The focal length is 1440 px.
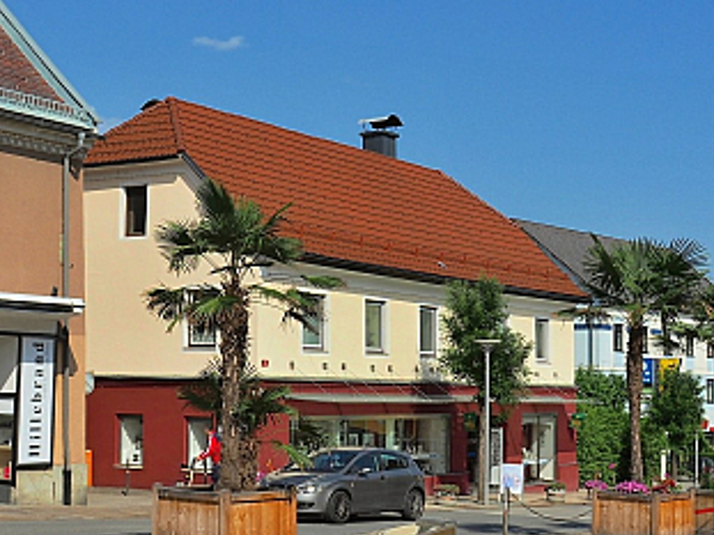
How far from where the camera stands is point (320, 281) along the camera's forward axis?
1997 centimetres

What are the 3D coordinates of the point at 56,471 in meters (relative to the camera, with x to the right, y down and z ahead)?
(-6.17, 4.19, 29.45)

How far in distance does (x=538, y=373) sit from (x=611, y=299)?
2400 cm

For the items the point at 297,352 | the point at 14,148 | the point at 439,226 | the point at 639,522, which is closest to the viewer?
the point at 639,522

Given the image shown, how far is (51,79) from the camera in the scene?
99.3 ft

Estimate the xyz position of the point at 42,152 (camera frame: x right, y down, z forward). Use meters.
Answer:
(-6.42, -2.34, 29.20)

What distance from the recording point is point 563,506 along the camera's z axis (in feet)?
133

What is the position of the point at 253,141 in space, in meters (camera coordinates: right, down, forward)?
(-3.02, -3.69, 41.97)

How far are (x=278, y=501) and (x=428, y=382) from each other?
26.0 m

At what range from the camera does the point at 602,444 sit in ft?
171

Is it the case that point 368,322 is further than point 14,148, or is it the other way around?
point 368,322

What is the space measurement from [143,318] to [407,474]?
10.7 metres

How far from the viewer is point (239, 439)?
18.3 meters

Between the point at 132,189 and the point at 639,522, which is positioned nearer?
the point at 639,522

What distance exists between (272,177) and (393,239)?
4733 millimetres

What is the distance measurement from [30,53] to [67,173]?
291 cm

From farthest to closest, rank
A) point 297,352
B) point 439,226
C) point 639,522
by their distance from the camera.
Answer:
1. point 439,226
2. point 297,352
3. point 639,522

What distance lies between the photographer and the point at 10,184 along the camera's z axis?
28468 millimetres

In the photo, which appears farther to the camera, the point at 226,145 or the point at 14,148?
the point at 226,145

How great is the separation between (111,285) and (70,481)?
1015 cm

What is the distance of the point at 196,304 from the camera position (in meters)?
18.6

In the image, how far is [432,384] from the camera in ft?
142

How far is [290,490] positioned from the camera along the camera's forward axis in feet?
58.2
